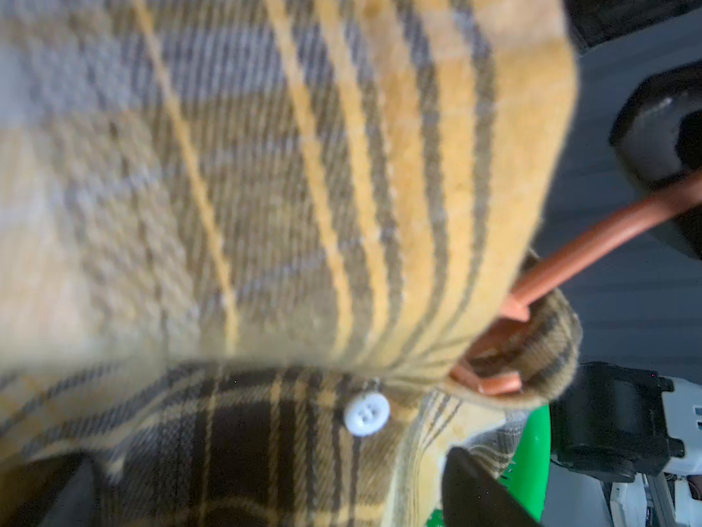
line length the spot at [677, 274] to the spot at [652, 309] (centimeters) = 6.0
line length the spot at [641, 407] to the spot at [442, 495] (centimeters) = 38.6
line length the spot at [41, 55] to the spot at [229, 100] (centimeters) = 2.0
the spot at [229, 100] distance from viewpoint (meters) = 0.047
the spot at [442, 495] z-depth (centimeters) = 10.3
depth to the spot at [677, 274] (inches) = 26.5
